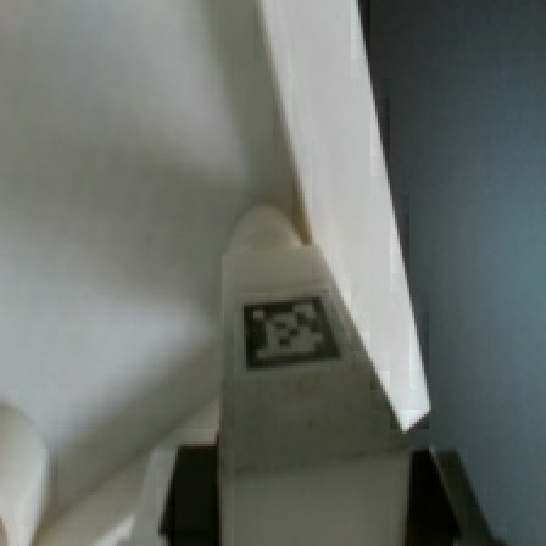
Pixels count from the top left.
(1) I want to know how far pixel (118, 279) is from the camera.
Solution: ~5.8 in
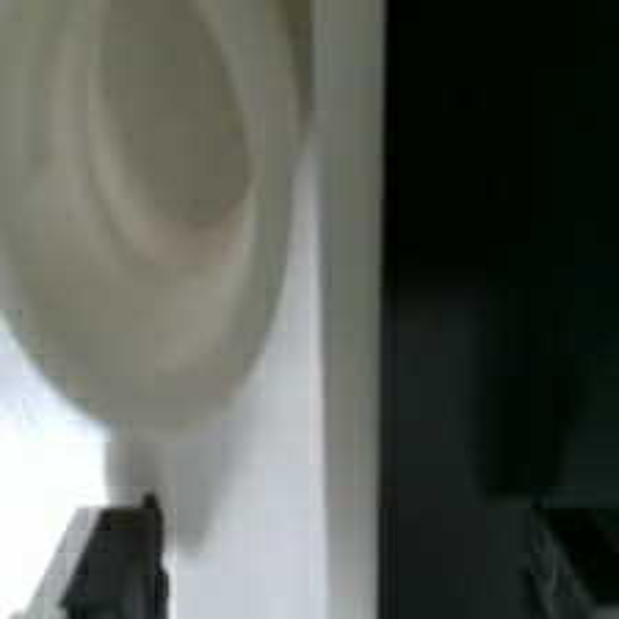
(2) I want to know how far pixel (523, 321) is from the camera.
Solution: ~3.2 in
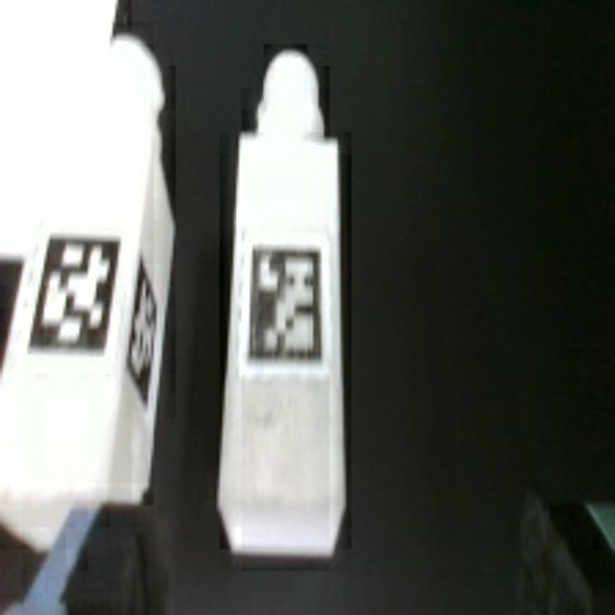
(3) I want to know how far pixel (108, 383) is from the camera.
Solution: ~4.2 in
